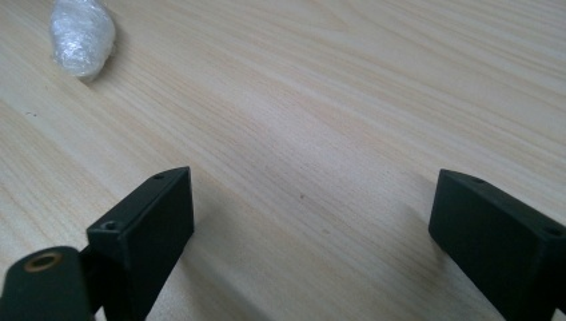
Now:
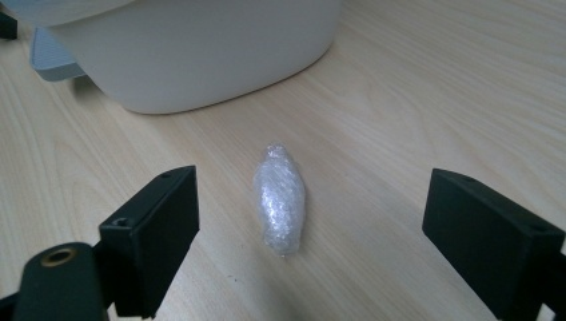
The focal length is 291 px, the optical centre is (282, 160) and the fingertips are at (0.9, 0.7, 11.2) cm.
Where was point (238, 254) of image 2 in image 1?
[39, 93]
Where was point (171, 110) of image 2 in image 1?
out of view
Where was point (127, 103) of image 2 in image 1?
out of view
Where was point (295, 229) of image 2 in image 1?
[94, 48]
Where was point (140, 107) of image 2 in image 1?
out of view
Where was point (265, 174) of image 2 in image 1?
[59, 6]
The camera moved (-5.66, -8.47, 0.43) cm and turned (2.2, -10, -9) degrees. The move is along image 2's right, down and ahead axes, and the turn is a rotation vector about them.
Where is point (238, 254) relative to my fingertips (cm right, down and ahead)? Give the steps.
Same point in image 1: (39, 93)
Lens distortion: small
Without the rotation = (39, 93) rotated by (-2.2, 10, 9) degrees = (127, 82)
Disparity in y = 82 - 254 = -172 px
Pixels from centre = 82 - 160 = -78 px
Depth = (focal length * move down - pixels from centre * move ahead) / disparity = (291 * (-8.47) - (-78) * 0.43) / (-172) = (-2464.77 - (-33.54)) / (-172) = -2431.23 / (-172) = 14.1 cm
Right of the camera = (x - centre x) * depth / focal length = (238 - 282) * 14.1 / 291 = -2.1 cm
Down from the camera = (y - centre y) * depth / focal length = (254 - 160) * 14.1 / 291 = 4.6 cm
From the fingertips = (right, down, depth) - fingertips = (-2.1, 4.6, 14.1) - (0.9, 0.7, 11.2) = (-3.0, 3.9, 2.9) cm
Would the fingertips close on that exact spot? no
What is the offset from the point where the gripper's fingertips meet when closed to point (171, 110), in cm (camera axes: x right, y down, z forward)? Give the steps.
Same point in image 1: out of view, so can't triangulate
Estimated depth ~ 18.6 cm
Right of the camera = (x - centre x) * depth / focal length = (171 - 282) * 18.6 / 291 = -7.1 cm
Down from the camera = (y - centre y) * depth / focal length = (110 - 160) * 18.6 / 291 = -3.2 cm
From the fingertips = (right, down, depth) - fingertips = (-7.1, -3.2, 18.6) - (0.9, 0.7, 11.2) = (-8.0, -3.9, 7.4) cm
Would the fingertips close on that exact spot? no
